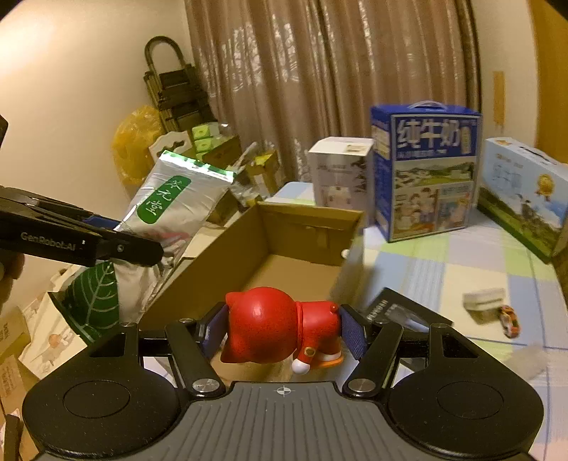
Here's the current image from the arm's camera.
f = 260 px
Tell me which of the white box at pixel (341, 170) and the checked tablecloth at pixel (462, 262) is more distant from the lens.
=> The white box
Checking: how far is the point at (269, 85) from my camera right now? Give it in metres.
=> 1.523m
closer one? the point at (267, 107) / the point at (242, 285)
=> The point at (242, 285)
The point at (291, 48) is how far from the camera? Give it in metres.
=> 1.297m
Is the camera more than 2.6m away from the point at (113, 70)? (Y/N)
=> N
